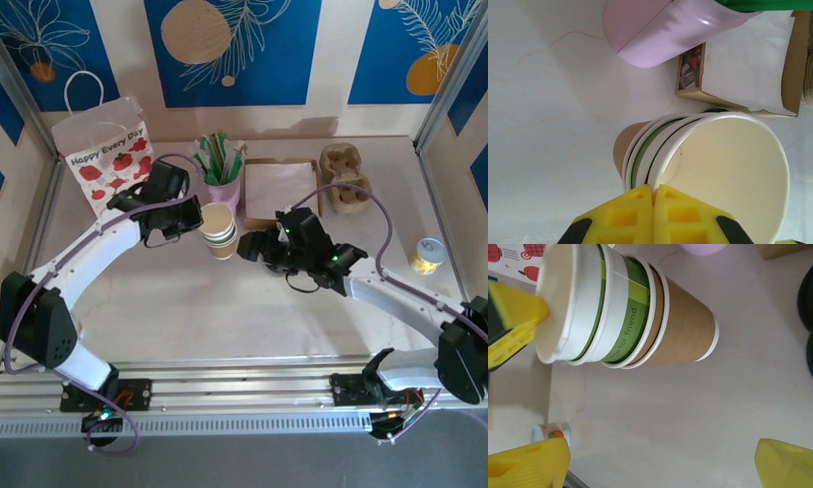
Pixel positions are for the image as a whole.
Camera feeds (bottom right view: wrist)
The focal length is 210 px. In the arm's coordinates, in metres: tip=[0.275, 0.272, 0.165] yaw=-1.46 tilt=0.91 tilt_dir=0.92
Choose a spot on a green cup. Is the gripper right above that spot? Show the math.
Green cup: pixel (623, 314)
Spot straight below the gripper: (769, 421)
Error right in the image ≈ -0.033 m
Error up in the image ≈ 0.071 m
Image right, in the arm's axes = (cos(yaw), sin(yaw)) = (cos(-1.46), sin(-1.46)) = (0.111, -0.994)
Image up, in the arm's axes = (-sin(yaw), cos(yaw)) = (0.994, 0.111)
Move = error right × image right + error up × image up = -0.033 × (0.111, -0.994) + 0.071 × (0.994, 0.111) = (0.067, 0.041) m
Goal = tip + move = (0.275, 0.272) + (0.067, 0.041) = (0.342, 0.313) m
Length of the move = √(0.067² + 0.041²) = 0.079 m
Lined up (within 0.02 m)? 0.079 ≥ 0.02, so no
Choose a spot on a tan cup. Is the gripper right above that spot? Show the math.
Tan cup: pixel (682, 330)
Spot straight below the gripper: (769, 421)
Error right in the image ≈ -0.030 m
Error up in the image ≈ 0.074 m
Image right, in the arm's axes = (cos(yaw), sin(yaw)) = (cos(-1.46), sin(-1.46)) = (0.111, -0.994)
Image up, in the arm's axes = (-sin(yaw), cos(yaw)) = (0.994, 0.111)
Move = error right × image right + error up × image up = -0.030 × (0.111, -0.994) + 0.074 × (0.994, 0.111) = (0.070, 0.038) m
Goal = tip + move = (0.275, 0.272) + (0.070, 0.038) = (0.345, 0.310) m
Length of the move = √(0.070² + 0.038²) = 0.080 m
Lined up (within 0.02 m)? 0.080 ≥ 0.02, so no
